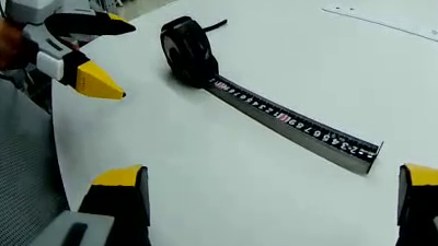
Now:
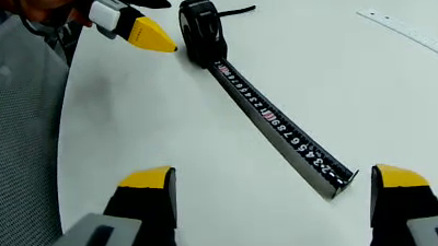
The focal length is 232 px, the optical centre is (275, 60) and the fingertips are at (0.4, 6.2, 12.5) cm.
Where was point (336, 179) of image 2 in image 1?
[366, 156]
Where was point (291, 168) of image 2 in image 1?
[320, 159]
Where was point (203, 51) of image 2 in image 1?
[194, 72]
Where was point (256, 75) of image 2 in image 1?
[254, 84]
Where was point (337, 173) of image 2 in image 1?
[365, 149]
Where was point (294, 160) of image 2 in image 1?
[319, 149]
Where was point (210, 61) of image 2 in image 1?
[204, 80]
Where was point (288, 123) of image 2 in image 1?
[304, 119]
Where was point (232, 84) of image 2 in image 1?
[235, 97]
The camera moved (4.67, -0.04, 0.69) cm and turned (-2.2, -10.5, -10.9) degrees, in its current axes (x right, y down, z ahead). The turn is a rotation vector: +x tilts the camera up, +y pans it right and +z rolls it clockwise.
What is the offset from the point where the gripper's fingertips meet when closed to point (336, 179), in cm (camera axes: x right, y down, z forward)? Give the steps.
Match in image 1: (366, 156)
Lens distortion: large, but it has little effect on this depth
With the camera's turn undone = (366, 156) rotated by (2.2, 10.5, 10.9) degrees = (396, 174)
Shift in x = 396 − 336 = 60 px
Pixels from centre = 396 − 275 = 121 px
Depth = (focal length × move right − pixels from centre × move ahead) / shift = (232 × 4.67 − 121 × 0.69) / 60 = (1083.44 − 83.49) / 60 = 999.95 / 60 = 16.7 cm
Right of the camera ≈ 5.0 cm
Down from the camera ≈ 9.8 cm
Offset = (right, down, depth) − fingertips = (5.0, 9.8, 16.7) − (0.4, 6.2, 12.5) = (4.6, 3.6, 4.2) cm
Is that point where the fingertips would close? no
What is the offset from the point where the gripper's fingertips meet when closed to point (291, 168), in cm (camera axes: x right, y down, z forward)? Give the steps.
Match in image 1: (320, 159)
Lens distortion: large, but it has little effect on this depth
With the camera's turn undone = (320, 159) rotated by (2.2, 10.5, 10.9) degrees = (345, 164)
Shift in x = 345 − 291 = 54 px
Pixels from centre = 345 − 275 = 70 px
Depth = (focal length × move right − pixels from centre × move ahead) / shift = (232 × 4.67 − 70 × 0.69) / 54 = (1083.44 − 48.3) / 54 = 1035.14 / 54 = 19.2 cm
Right of the camera ≈ 1.5 cm
Down from the camera ≈ 9.8 cm
Offset = (right, down, depth) − fingertips = (1.5, 9.8, 19.2) − (0.4, 6.2, 12.5) = (1.1, 3.6, 6.7) cm
Is that point where the fingertips would close? no
